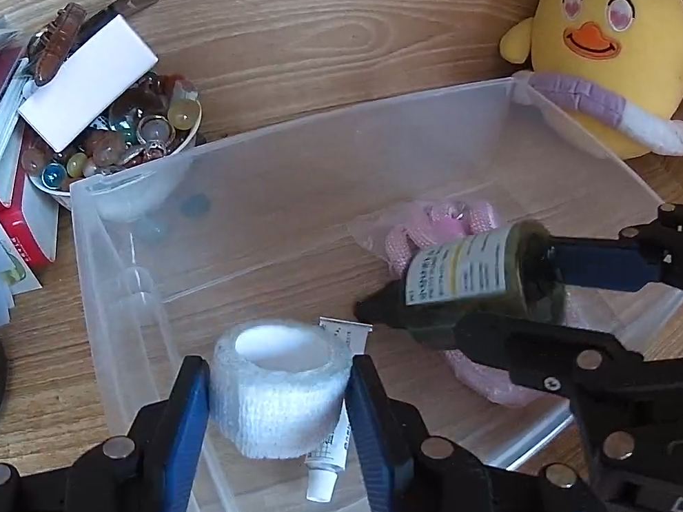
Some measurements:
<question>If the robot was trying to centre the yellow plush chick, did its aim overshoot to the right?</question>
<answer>no</answer>
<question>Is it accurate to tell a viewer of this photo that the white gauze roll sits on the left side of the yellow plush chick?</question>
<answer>yes</answer>
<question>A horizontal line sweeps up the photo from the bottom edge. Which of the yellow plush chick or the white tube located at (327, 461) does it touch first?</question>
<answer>the white tube</answer>
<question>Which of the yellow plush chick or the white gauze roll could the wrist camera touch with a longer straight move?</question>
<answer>the yellow plush chick</answer>
